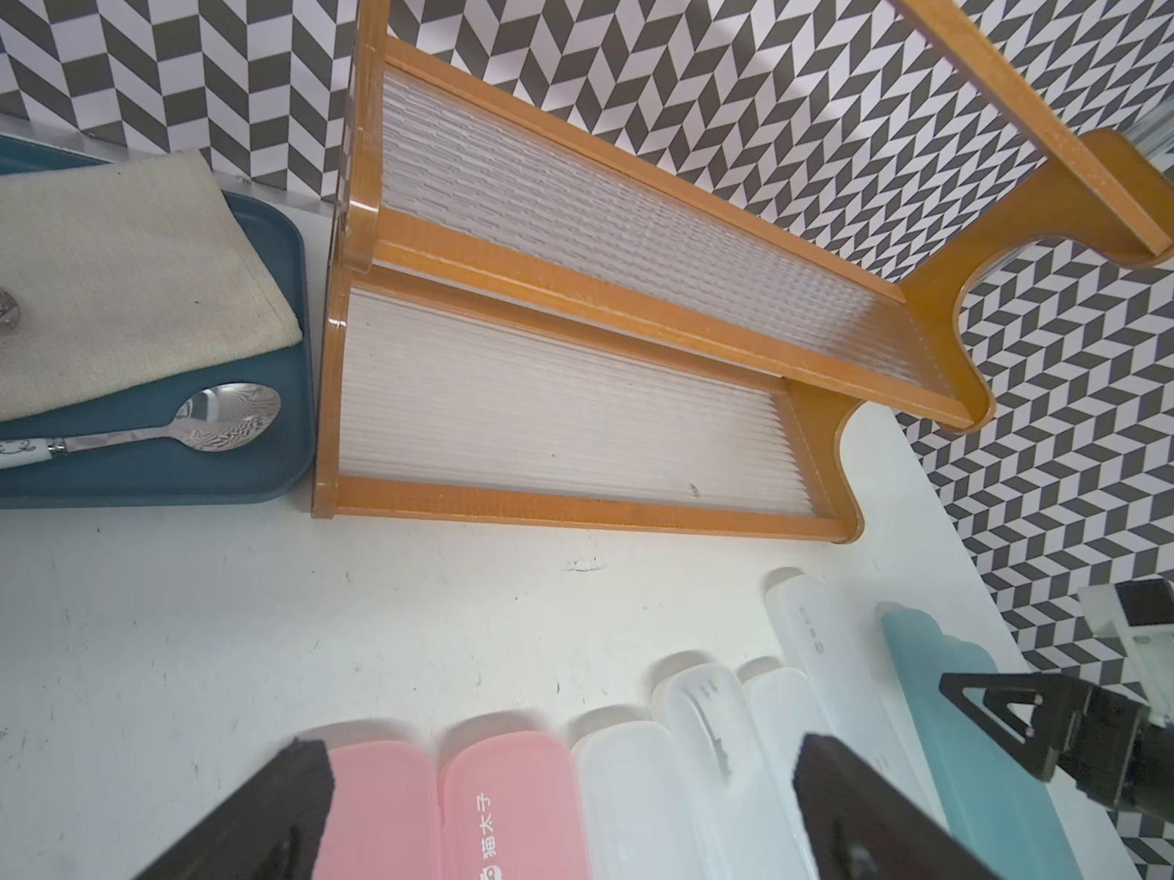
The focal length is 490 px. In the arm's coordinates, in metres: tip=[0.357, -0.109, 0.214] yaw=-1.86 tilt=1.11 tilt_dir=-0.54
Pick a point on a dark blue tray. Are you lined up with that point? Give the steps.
Dark blue tray: at (136, 475)
Where the gripper would land if lowered vertically: (362, 788)
Gap right in the picture ~ -0.139 m
Gap up in the picture ~ 0.128 m
Picture right, in the arm's axes = (cos(yaw), sin(yaw)) = (cos(-1.86), sin(-1.86)) = (-0.285, -0.958)
Picture up, in the arm's axes = (-sin(yaw), cos(yaw)) = (0.958, -0.285)
Move = gap right * picture right + gap up * picture up = -0.139 * (-0.285, -0.958) + 0.128 * (0.958, -0.285) = (0.162, 0.097) m
New position = tip + move = (0.357, -0.109) + (0.162, 0.097) = (0.519, -0.012) m
Distance to move = sqrt(0.162**2 + 0.097**2) = 0.189 m
Lined up (within 0.02 m)? 0.189 >= 0.02, so no
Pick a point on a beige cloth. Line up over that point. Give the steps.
Beige cloth: at (59, 290)
Where the gripper would land if lowered vertically: (362, 788)
Gap right in the picture ~ -0.202 m
Gap up in the picture ~ 0.212 m
Picture right, in the arm's axes = (cos(yaw), sin(yaw)) = (cos(-1.86), sin(-1.86)) = (-0.285, -0.958)
Picture up, in the arm's axes = (-sin(yaw), cos(yaw)) = (0.958, -0.285)
Move = gap right * picture right + gap up * picture up = -0.202 * (-0.285, -0.958) + 0.212 * (0.958, -0.285) = (0.261, 0.133) m
New position = tip + move = (0.357, -0.109) + (0.261, 0.133) = (0.618, 0.024) m
Distance to move = sqrt(0.261**2 + 0.133**2) = 0.293 m
Lined up before the move (within 0.02 m)? 0.293 >= 0.02, so no
